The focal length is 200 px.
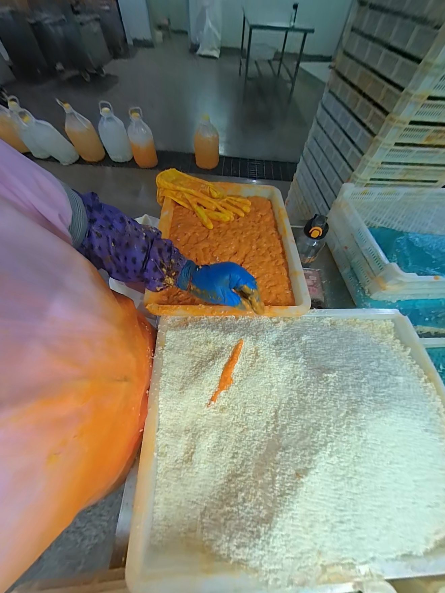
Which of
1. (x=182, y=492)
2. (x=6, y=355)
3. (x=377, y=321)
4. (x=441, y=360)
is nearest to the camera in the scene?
(x=6, y=355)

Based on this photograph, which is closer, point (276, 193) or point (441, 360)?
point (441, 360)

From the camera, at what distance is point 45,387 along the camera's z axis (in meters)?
0.18

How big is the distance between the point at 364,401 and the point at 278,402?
13.3 cm

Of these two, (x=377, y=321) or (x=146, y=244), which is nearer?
(x=146, y=244)

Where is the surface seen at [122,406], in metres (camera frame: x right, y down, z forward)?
(-0.135, 0.148, 0.274)

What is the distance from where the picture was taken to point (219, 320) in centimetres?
47.0

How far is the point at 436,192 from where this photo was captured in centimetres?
92.4

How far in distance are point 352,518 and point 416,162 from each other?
1420 mm

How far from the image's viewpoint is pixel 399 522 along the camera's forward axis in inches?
12.05

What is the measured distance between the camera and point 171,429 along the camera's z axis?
0.39 m

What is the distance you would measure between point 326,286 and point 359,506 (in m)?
0.58

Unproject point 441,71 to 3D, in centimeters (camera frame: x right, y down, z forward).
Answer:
(73.6, -75.5, 68.6)

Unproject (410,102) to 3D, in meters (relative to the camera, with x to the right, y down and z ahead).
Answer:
(0.701, -0.726, 0.764)

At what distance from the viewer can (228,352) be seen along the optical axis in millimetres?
409

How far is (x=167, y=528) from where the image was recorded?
34.4cm

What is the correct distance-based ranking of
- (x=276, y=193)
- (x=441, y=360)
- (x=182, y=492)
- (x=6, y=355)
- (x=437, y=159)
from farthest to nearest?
(x=437, y=159) → (x=276, y=193) → (x=441, y=360) → (x=182, y=492) → (x=6, y=355)

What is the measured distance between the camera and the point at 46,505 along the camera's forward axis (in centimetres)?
18.9

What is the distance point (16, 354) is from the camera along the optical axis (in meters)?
0.17

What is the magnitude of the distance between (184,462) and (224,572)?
14.1 cm

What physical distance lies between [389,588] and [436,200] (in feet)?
4.16

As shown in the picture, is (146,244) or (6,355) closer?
(6,355)

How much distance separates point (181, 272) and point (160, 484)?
0.38 m
